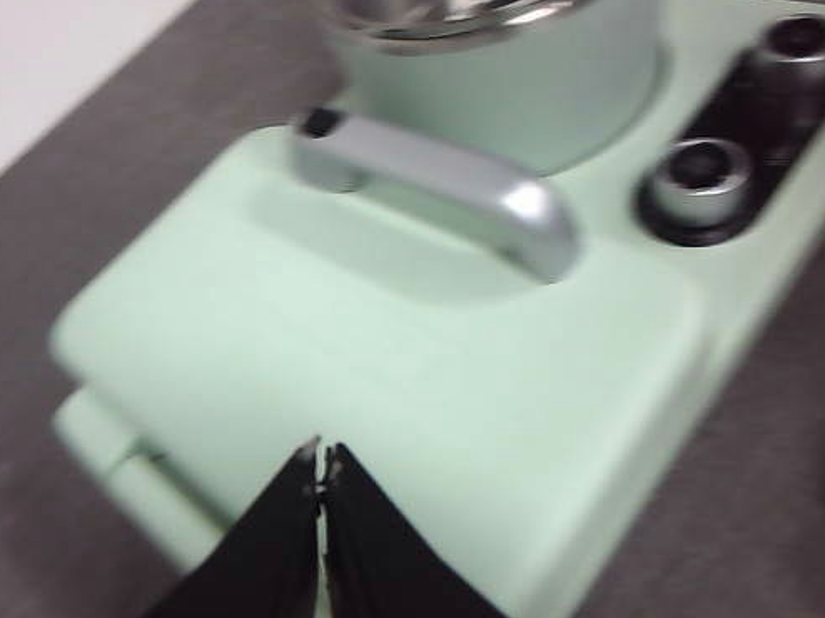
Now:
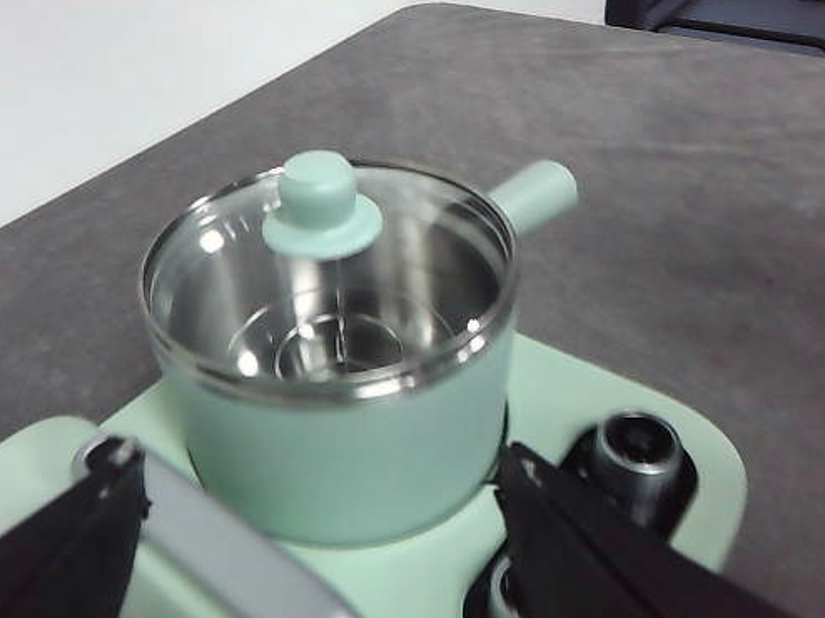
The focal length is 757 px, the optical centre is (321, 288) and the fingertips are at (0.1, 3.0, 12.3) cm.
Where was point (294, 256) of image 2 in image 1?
out of view
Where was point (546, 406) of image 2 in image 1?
[707, 42]
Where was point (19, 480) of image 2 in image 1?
[247, 172]
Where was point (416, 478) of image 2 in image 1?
[581, 102]
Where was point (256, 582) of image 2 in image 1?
[453, 172]
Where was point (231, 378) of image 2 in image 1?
[409, 34]
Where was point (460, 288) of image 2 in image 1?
out of view
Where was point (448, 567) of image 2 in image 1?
[618, 177]
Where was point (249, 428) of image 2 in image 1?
[430, 78]
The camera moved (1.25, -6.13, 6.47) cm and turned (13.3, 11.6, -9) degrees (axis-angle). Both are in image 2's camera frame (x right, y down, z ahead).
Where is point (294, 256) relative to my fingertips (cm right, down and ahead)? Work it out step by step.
In image 1: out of view, so can't triangulate
Depth: about 30.2 cm
Right of the camera = (x - centre x) * depth / focal length = (294 - 321) * 30.2 / 757 = -1.1 cm
Down from the camera = (y - centre y) * depth / focal length = (256 - 288) * 30.2 / 757 = -1.3 cm
From the fingertips = (right, down, depth) - fingertips = (-1.1, -1.3, 30.2) - (0.1, 3.0, 12.3) = (-1.2, -4.3, 17.9) cm
Between the fingers? no
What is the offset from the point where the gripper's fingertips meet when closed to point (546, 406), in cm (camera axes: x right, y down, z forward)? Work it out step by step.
In image 1: (707, 42)
Lens distortion: small
Without the rotation = (707, 42) rotated by (-13.3, -11.6, 9) degrees = (536, 281)
Shift in y = 281 - 406 = -125 px
Pixels from centre = 281 - 288 = -7 px
Depth = (focal length * move down - pixels from centre * move ahead) / shift = (757 * (-6.13) - (-7) * 6.47) / (-125) = (-4640.41 - (-45.29)) / (-125) = -4595.12 / (-125) = 36.8 cm
Right of the camera = (x - centre x) * depth / focal length = (546 - 321) * 36.8 / 757 = 10.9 cm
Down from the camera = (y - centre y) * depth / focal length = (406 - 288) * 36.8 / 757 = 5.7 cm
From the fingertips = (right, down, depth) - fingertips = (10.9, 5.7, 36.8) - (0.1, 3.0, 12.3) = (10.8, 2.7, 24.5) cm
Between the fingers? no
